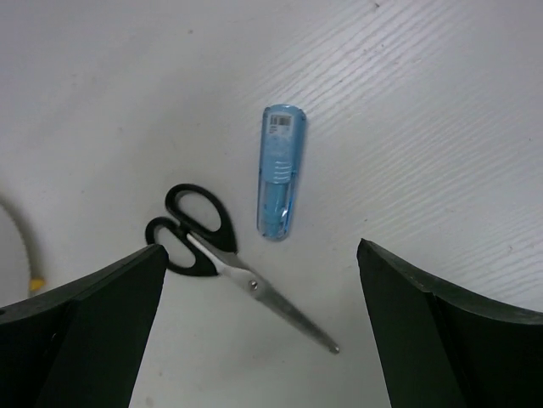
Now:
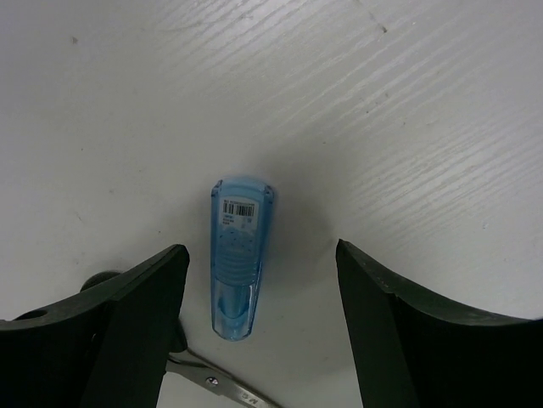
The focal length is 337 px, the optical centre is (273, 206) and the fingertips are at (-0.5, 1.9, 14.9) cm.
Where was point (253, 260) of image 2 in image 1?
[290, 162]
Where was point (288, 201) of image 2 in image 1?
[318, 131]
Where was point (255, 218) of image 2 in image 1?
[291, 127]
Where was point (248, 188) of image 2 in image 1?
[287, 108]
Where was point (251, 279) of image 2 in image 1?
[288, 178]
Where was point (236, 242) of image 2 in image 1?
[277, 147]
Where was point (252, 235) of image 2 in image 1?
[289, 141]
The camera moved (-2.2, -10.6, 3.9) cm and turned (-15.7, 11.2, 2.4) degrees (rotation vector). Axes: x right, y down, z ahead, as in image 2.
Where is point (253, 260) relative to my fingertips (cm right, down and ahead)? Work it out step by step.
Match in image 1: (290, 162)
Lens distortion: small
Without the rotation = (290, 162) rotated by (15.7, -11.2, -2.4) degrees = (218, 61)
Shift in y = 61 - 260 = -199 px
Pixels from centre = 61 - 206 = -145 px
Depth = (focal length × move down - pixels from centre × move ahead) / shift = (337 × (-10.6) - (-145) × 3.9) / (-199) = (-3572.2 - (-565.5)) / (-199) = -3006.7 / (-199) = 15.1 cm
Right of the camera = (x - centre x) × depth / focal length = (253 - 273) × 15.1 / 337 = -0.9 cm
Down from the camera = (y - centre y) × depth / focal length = (260 - 206) × 15.1 / 337 = 2.4 cm
Offset = (right, down, depth) - fingertips = (-0.9, 2.4, 15.1) - (-0.5, 1.9, 14.9) = (-0.4, 0.5, 0.2) cm
Between the fingers? yes
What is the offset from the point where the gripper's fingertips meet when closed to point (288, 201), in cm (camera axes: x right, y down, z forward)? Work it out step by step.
Match in image 1: (318, 131)
Lens distortion: small
Without the rotation = (318, 131) rotated by (15.7, -11.2, -2.4) degrees = (247, 25)
Shift in y = 25 - 201 = -176 px
Pixels from centre = 25 - 206 = -181 px
Depth = (focal length × move down - pixels from centre × move ahead) / shift = (337 × (-10.6) - (-181) × 3.9) / (-176) = (-3572.2 - (-705.9)) / (-176) = -2866.3 / (-176) = 16.3 cm
Right of the camera = (x - centre x) × depth / focal length = (288 - 273) × 16.3 / 337 = 0.7 cm
Down from the camera = (y - centre y) × depth / focal length = (201 - 206) × 16.3 / 337 = -0.2 cm
Offset = (right, down, depth) - fingertips = (0.7, -0.2, 16.3) - (-0.5, 1.9, 14.9) = (1.2, -2.1, 1.4) cm
Between the fingers? no
